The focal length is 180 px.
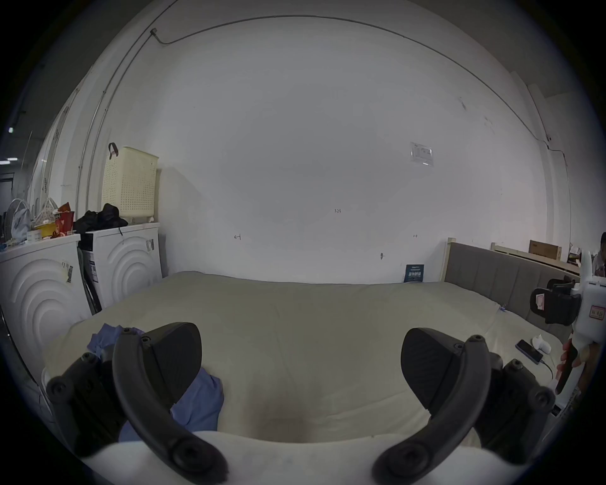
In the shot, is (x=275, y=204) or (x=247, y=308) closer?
(x=247, y=308)

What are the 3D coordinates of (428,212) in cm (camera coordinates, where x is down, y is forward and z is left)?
(-23.2, 113.3, -95.0)

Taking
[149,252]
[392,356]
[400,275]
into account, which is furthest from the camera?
[400,275]

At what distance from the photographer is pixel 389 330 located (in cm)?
58.1

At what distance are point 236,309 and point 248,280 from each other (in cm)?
38.9

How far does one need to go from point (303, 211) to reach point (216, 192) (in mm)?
601

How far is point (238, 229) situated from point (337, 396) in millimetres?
1047

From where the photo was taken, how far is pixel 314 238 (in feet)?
3.725

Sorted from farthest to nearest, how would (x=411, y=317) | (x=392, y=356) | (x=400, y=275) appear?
1. (x=400, y=275)
2. (x=411, y=317)
3. (x=392, y=356)

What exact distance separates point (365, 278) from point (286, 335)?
31.14 inches

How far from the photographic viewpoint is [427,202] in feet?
3.687

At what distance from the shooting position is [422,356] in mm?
61

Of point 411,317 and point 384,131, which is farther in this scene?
point 384,131

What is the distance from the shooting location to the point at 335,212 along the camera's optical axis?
3.670 feet

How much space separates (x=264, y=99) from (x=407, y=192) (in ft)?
4.017

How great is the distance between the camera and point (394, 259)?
46.07 inches

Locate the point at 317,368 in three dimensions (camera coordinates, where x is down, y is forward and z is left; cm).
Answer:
(34.2, 41.1, -4.0)

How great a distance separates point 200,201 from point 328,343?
3.762 ft

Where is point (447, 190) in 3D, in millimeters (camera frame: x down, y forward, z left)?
(-430, 1114, -1175)

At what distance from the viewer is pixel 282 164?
1069 mm

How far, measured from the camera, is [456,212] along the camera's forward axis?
3.732 ft

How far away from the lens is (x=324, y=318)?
2.237 feet

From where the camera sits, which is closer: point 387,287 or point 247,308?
point 247,308
